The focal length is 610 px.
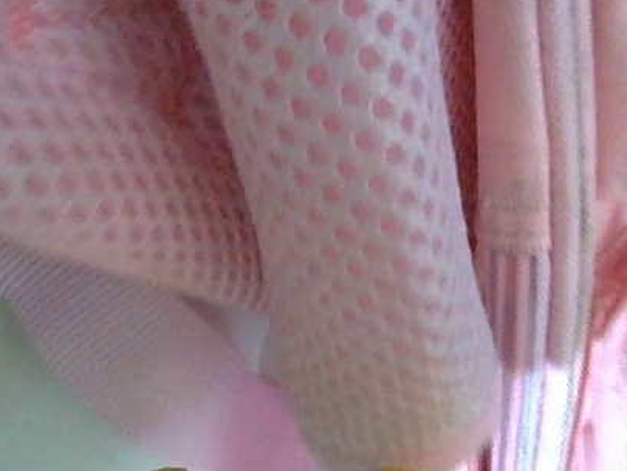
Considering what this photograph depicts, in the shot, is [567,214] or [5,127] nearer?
[5,127]

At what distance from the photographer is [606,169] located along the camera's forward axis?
0.121 meters

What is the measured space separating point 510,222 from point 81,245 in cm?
7.0

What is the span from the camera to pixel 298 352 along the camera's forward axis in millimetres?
88

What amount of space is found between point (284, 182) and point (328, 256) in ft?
0.037

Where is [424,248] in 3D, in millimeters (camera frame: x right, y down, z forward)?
(15, 2, 82)

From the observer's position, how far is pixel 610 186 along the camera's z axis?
12.3 centimetres

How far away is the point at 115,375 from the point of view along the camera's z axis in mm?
109

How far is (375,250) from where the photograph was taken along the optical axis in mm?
80

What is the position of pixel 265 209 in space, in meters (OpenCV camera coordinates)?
(-0.007, -0.003, 0.082)

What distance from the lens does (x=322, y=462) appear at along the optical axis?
92 mm

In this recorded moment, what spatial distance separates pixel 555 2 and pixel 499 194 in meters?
0.030

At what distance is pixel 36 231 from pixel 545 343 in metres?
0.088

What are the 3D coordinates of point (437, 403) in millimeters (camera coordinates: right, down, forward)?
(18, 24, 87)

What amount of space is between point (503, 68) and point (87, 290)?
77 millimetres

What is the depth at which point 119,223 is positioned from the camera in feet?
0.251

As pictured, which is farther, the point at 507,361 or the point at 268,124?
the point at 507,361

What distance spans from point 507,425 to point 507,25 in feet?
0.233

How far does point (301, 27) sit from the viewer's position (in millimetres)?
75

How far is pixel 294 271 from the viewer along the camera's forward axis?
3.30 inches
